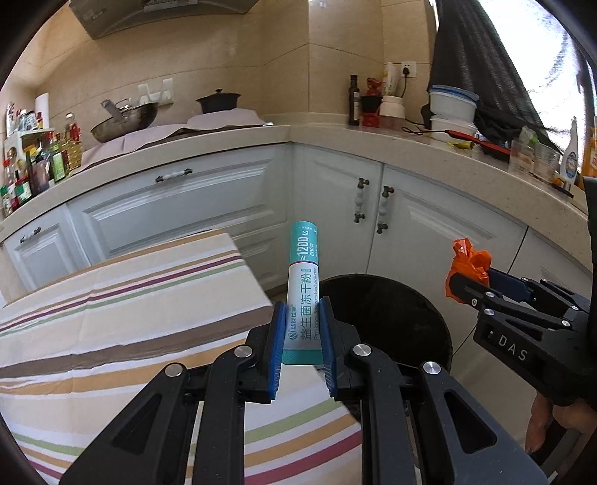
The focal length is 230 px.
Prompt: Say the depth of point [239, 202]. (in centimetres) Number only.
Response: 76.0

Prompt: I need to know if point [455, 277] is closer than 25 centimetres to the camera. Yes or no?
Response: yes

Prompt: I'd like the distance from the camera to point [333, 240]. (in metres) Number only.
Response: 0.728

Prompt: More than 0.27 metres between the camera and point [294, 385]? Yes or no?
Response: no

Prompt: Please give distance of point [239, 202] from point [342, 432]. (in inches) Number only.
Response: 29.0

